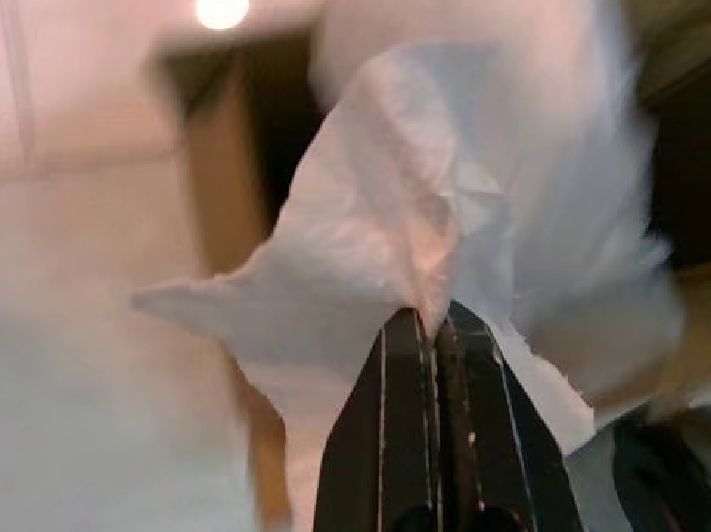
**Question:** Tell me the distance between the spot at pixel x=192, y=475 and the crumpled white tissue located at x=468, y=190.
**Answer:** 570 mm.

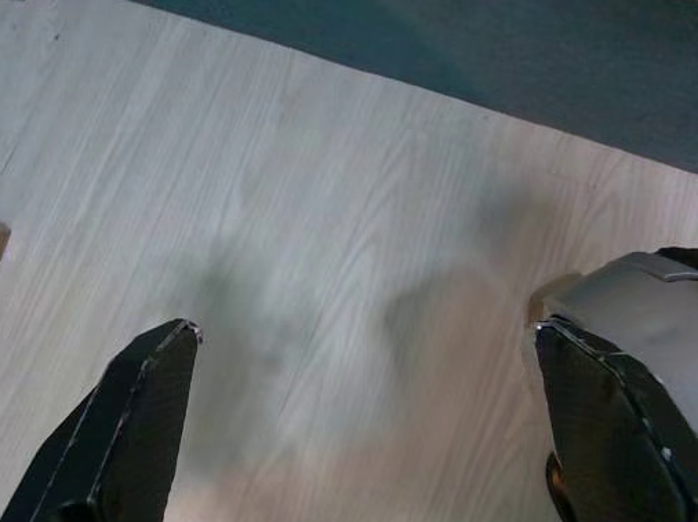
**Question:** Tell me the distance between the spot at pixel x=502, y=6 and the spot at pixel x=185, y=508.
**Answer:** 433 mm.

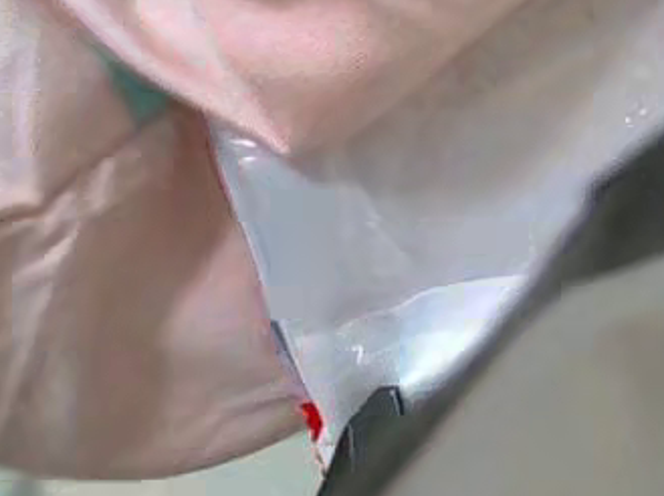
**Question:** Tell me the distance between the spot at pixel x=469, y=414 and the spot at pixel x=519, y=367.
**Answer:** 8 mm.

